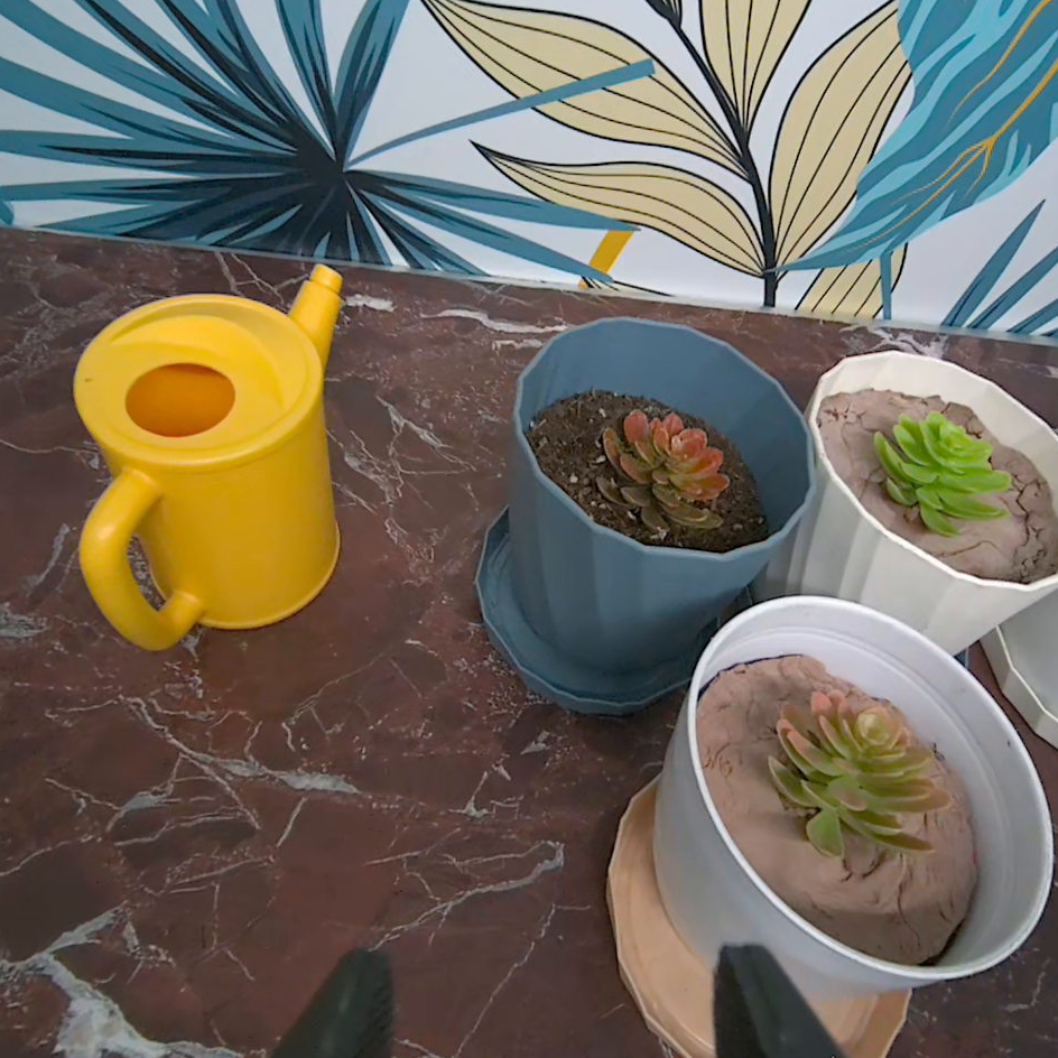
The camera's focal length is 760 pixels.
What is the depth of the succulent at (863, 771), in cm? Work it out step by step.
True span ≈ 5.6 cm
Edge pixels: (772, 777), (935, 768)
Apparent span = √((935 - 772)² + (777 - 768)²) = 163 px
Depth = focal length · true span / apparent span = 760 · 5.6 / 163 = 26.1 cm
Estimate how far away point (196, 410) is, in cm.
32.9
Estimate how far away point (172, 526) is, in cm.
31.9
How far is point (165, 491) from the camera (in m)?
0.301
